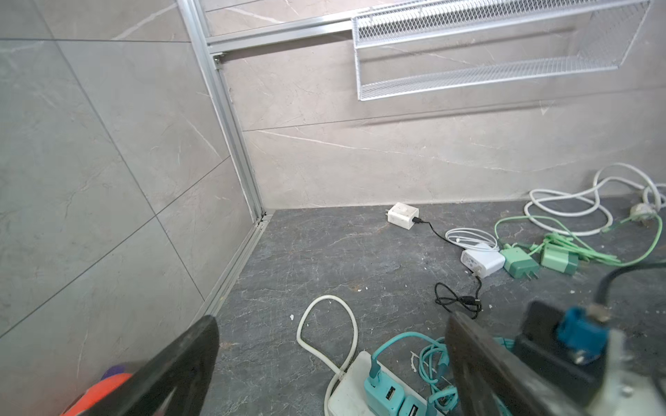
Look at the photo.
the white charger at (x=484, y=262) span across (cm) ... 4.5
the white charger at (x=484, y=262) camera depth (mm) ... 416
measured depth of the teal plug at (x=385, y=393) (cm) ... 24.6
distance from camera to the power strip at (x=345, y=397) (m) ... 0.285
